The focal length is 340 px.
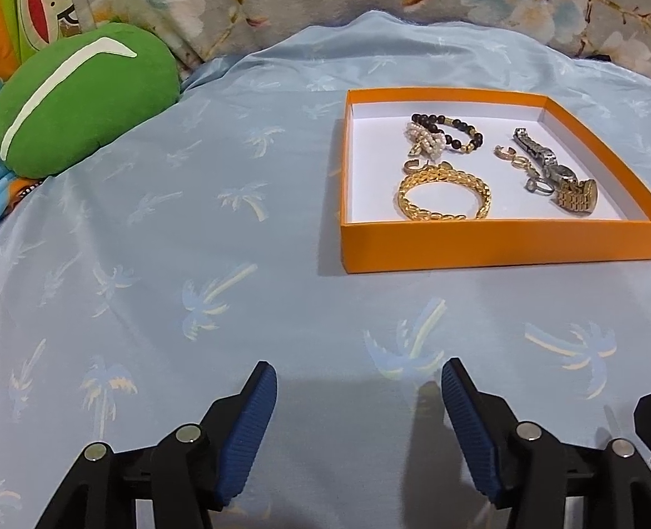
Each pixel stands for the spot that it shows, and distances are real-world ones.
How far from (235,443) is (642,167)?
0.387 meters

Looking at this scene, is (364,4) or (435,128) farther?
(364,4)

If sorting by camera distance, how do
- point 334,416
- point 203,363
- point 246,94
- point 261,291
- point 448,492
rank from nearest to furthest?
point 448,492, point 334,416, point 203,363, point 261,291, point 246,94

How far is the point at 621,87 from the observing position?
303 mm

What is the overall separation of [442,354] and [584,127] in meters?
0.243

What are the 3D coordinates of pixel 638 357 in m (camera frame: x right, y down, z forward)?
(0.149, 0.044, 0.108)

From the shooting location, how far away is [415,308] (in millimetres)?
152

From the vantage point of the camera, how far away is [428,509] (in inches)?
3.59

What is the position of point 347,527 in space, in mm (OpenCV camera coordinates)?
(5, 89, 91)

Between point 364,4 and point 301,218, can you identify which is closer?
point 301,218

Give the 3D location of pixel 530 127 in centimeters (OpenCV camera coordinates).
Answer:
(19.8, -13.9, 27.4)

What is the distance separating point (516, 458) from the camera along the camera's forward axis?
61mm

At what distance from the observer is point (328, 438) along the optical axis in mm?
116

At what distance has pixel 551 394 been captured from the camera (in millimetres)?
110

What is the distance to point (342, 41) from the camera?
1.335 ft

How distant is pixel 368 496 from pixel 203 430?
0.210 ft

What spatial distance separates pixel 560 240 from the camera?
5.63 inches

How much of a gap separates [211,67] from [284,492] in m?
0.626

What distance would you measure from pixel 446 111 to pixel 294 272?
0.755 ft

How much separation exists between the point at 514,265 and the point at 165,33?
0.651 meters

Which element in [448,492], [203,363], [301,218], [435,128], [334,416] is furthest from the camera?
[435,128]

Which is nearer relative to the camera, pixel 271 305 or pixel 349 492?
pixel 349 492

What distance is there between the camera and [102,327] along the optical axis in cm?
16.9
